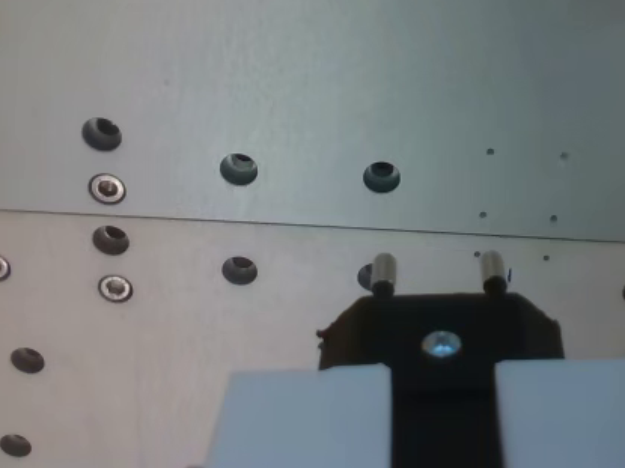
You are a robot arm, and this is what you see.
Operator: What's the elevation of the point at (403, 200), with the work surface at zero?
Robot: about 0.0 cm
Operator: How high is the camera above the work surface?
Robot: about 39.2 cm
